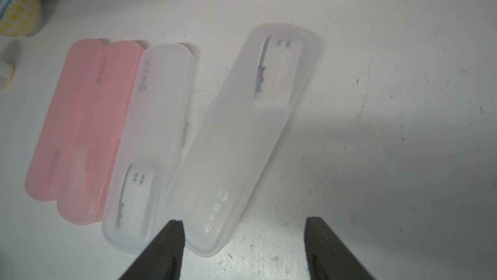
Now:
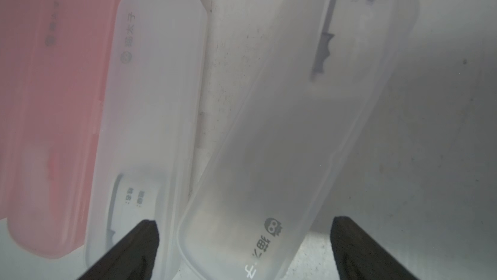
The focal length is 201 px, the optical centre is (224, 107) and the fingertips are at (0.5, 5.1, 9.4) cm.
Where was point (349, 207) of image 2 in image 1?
[282, 186]
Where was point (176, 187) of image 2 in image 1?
[165, 171]
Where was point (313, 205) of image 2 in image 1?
[252, 180]
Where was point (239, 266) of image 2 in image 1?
[200, 224]
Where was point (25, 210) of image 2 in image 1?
[70, 190]
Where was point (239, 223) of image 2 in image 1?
[203, 193]
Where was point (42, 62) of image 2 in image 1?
[92, 94]
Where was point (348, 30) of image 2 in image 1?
[274, 64]
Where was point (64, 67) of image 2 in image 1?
[105, 96]
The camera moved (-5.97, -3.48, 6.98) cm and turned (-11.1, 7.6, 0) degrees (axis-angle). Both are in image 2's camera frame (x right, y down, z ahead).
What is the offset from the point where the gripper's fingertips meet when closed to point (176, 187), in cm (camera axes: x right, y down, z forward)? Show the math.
Same point in image 1: (165, 171)
Lens distortion: small
Without the rotation = (165, 171) rotated by (11.1, -7.6, 0) degrees = (138, 132)
Parallax in y = 132 - 187 = -55 px
Pixels from centre = 132 - 107 = 25 px
Depth = (focal length * move down - pixels from centre * move ahead) / parallax = (201 * (-3.48) - 25 * 6.98) / (-55) = (-699.48 - 174.5) / (-55) = -873.98 / (-55) = 15.9 cm
Right of the camera ≈ -3.8 cm
Down from the camera ≈ 5.9 cm
Offset = (right, down, depth) - fingertips = (-3.8, 5.9, 15.9) - (0.5, 5.1, 9.4) = (-4.3, 0.8, 6.5) cm
Would the fingertips close on that exact spot? no
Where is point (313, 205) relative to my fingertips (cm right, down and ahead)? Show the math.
Same point in image 1: (252, 180)
Lens distortion: small
Without the rotation = (252, 180) rotated by (11.1, -7.6, 0) degrees = (224, 138)
Parallax in x = 224 - 313 = -89 px
Pixels from centre = 224 - 224 = 0 px
Depth = (focal length * move right - pixels from centre * move ahead) / parallax = (201 * (-5.97) - 0 * 6.98) / (-89) = (-1199.97 - 0) / (-89) = -1199.97 / (-89) = 13.5 cm
Right of the camera ≈ 6.0 cm
Down from the camera ≈ 6.1 cm
Offset = (right, down, depth) - fingertips = (6.0, 6.1, 13.5) - (0.5, 5.1, 9.4) = (5.5, 1.0, 4.1) cm
Would the fingertips close on that exact spot? no
